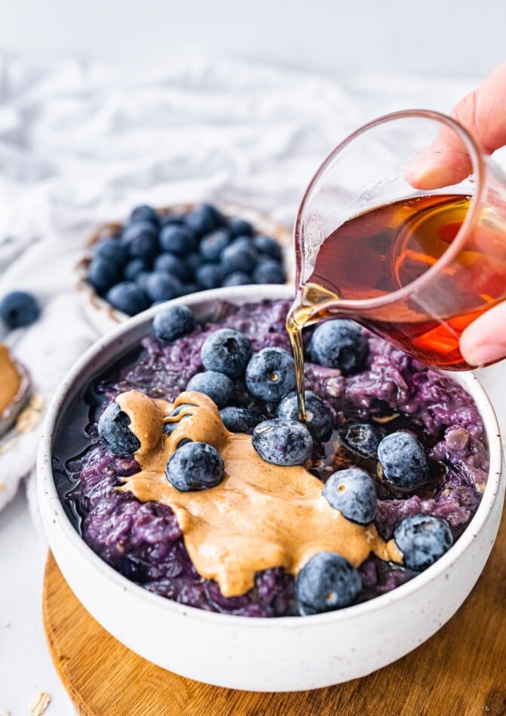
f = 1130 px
Who is nearer to the camera, the peanut butter seen at (240, 501) or the small bowl of blueberry seen at (179, 258)? Answer in a sentence.
Answer: The peanut butter is closer.
Looking at the picture, what's the actual width of the purple oatmeal seen at (349, 403)? Tell me briefly.
Answer: 11.8 centimeters wide.
Does the blueberry oatmeal seen at (268, 469) measure less than 5 centimeters from side to side? (yes/no)
Answer: no
Grasp planning: width of the blueberry seen at (326, 583)? Answer in a sentence.
Answer: I'd say 1.6 centimeters.
The small bowl of blueberry seen at (179, 258) — how long is it? Tell me briefly.
Answer: close to 10.3 centimeters
Whats the length of the peanut butter seen at (240, 501)
Tell me briefly.
Answer: 8.3 centimeters.
How far away does the purple oatmeal seen at (349, 403) sit from the point where this was shot? Tell me briefly.
Answer: Looks like 33.2 centimeters.
